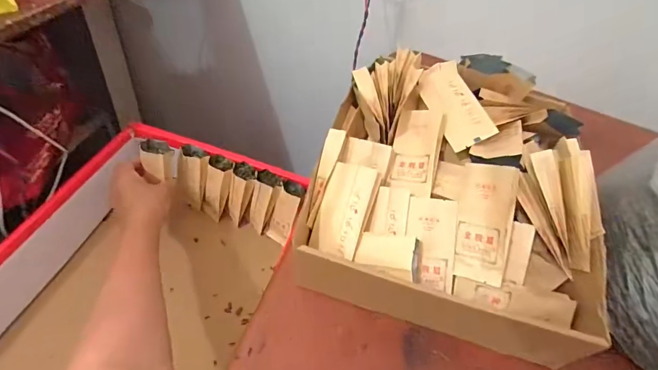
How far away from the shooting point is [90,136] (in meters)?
0.863

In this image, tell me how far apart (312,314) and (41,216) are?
389 mm

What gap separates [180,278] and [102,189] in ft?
0.574

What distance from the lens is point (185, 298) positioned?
52.8 cm

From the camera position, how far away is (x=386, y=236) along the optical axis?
1.183 ft

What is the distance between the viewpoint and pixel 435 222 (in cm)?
35.3

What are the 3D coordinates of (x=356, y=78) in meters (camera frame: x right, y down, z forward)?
(0.035, -0.131, 0.438)

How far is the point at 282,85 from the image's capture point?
0.911 m

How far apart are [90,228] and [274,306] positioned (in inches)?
14.10

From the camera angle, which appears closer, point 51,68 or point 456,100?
point 456,100

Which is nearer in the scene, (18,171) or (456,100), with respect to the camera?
(456,100)

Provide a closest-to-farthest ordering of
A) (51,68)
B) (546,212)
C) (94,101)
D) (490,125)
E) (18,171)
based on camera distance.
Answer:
(546,212) < (490,125) < (18,171) < (51,68) < (94,101)

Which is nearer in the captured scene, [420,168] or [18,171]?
[420,168]

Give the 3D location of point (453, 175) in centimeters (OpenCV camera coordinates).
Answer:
(12.8, -1.0, 36.4)

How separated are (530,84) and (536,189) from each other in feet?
0.582

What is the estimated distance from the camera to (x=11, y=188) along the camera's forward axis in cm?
65.1

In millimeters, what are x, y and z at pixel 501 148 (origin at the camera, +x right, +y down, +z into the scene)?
(183, -38, 373)

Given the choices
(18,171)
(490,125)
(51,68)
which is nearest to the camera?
(490,125)

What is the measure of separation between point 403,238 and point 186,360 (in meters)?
0.327

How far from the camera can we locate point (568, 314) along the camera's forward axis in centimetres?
32.3

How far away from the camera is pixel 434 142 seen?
15.18 inches

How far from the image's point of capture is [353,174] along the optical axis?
0.364 m

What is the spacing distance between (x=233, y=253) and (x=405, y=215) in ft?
1.084
